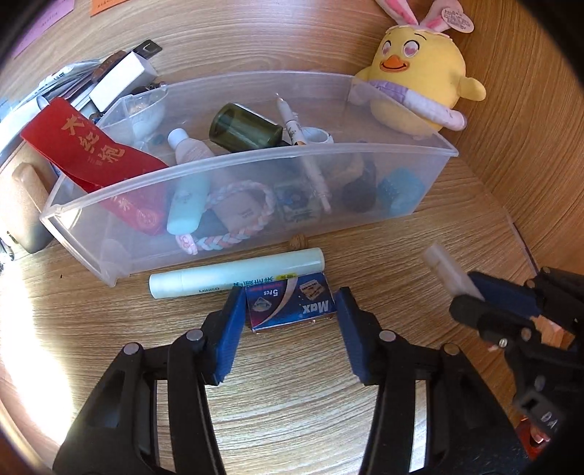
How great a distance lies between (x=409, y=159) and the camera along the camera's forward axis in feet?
0.370

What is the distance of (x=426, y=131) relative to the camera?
0.138m

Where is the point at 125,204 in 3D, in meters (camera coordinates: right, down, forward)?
(-0.073, -0.014, 0.078)

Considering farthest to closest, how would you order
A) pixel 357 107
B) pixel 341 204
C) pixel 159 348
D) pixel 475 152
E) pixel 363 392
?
pixel 475 152, pixel 357 107, pixel 341 204, pixel 363 392, pixel 159 348

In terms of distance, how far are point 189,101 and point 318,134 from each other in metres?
0.133

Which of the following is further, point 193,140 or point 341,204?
point 193,140

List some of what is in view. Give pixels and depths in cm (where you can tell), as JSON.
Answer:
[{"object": "wooden desk", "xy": [292, 402], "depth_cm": 9.3}, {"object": "clear plastic bin", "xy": [255, 156]}, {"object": "yellow plush chick", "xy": [419, 87], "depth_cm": 18.8}, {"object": "pale green tube", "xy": [237, 272], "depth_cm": 12.3}, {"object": "small blue box", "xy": [289, 305], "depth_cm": 11.9}]

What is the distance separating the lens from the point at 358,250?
153 millimetres

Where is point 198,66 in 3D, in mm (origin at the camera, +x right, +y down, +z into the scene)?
(-128, -233, 223)

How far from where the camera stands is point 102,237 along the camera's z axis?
86 millimetres

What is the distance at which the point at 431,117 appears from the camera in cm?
18.8

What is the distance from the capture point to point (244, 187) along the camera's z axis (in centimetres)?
9.7

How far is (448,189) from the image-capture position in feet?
0.691

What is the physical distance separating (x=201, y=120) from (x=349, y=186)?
6.92 inches

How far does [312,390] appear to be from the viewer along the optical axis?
98mm

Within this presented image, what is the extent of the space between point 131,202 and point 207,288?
64mm

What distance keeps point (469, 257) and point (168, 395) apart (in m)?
0.228

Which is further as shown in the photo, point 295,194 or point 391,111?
point 391,111
